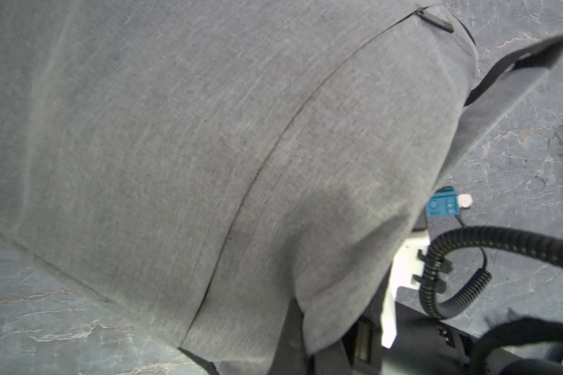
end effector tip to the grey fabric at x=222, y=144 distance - 8 cm
